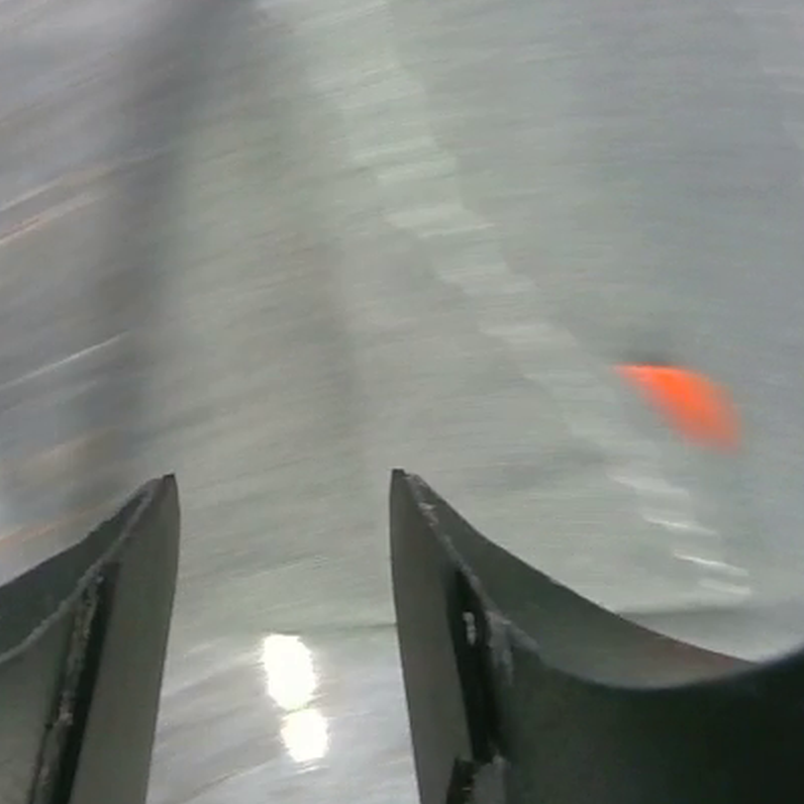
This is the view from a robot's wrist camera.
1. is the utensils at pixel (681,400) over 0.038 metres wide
Nope
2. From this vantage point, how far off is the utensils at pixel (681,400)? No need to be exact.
About 26 centimetres
